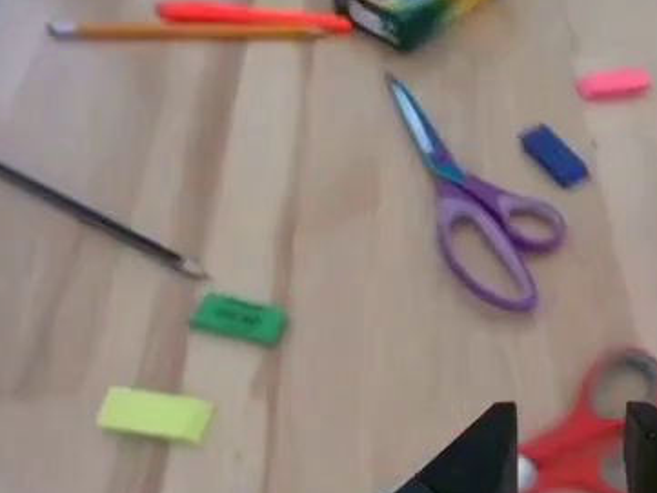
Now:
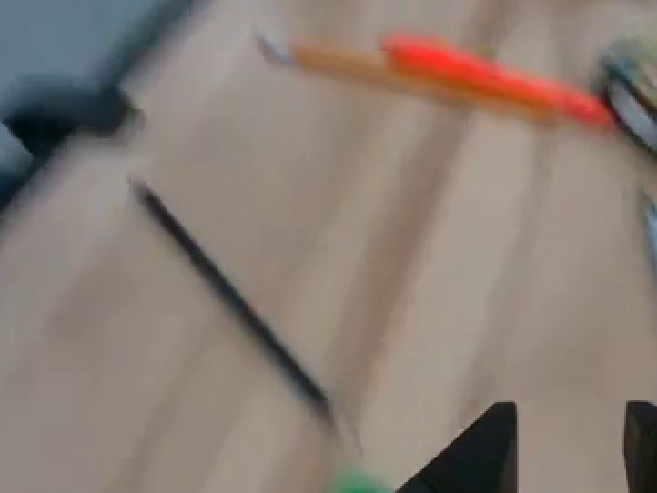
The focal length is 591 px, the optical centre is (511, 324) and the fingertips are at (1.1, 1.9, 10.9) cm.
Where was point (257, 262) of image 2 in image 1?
[101, 187]
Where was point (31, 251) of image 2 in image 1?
out of view
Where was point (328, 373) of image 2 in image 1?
[176, 242]
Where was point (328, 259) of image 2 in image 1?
[155, 171]
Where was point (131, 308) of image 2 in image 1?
[6, 239]
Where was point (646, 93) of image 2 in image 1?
out of view
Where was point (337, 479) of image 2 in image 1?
[199, 302]
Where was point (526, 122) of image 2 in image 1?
[288, 43]
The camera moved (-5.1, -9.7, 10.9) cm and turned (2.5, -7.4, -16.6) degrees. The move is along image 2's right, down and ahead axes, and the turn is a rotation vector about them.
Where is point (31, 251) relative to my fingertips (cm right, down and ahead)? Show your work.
Match in image 1: out of view, so can't triangulate
Depth by eye ≈ 25.4 cm
Right of the camera ≈ -20.9 cm
Down from the camera ≈ -3.2 cm
Offset = (right, down, depth) - fingertips = (-20.9, -3.2, 25.4) - (1.1, 1.9, 10.9) = (-22.0, -5.1, 14.5) cm
Between the fingers? no
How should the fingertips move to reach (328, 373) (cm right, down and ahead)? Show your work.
Match in image 1: (176, 242)
Lens distortion: small
With the camera's turn undone = (176, 242) rotated by (-2.5, 7.4, 16.6) degrees = (302, 196)
Shift in y = 196 - 373 = -177 px
Pixels from centre = 196 - 324 = -128 px
Depth = (focal length · move down - pixels from centre · move ahead) / shift = (591 · (-9.7) - (-128) · 10.9) / (-177) = (-5732.7 - (-1395.2)) / (-177) = -4337.5 / (-177) = 24.5 cm
Right of the camera = (x - centre x) · depth / focal length = (328 - 511) · 24.5 / 591 = -7.6 cm
Down from the camera = (y - centre y) · depth / focal length = (373 - 324) · 24.5 / 591 = 2.0 cm
Offset = (right, down, depth) - fingertips = (-7.6, 2.0, 24.5) - (1.1, 1.9, 10.9) = (-8.7, 0.1, 13.6) cm
Between the fingers? no
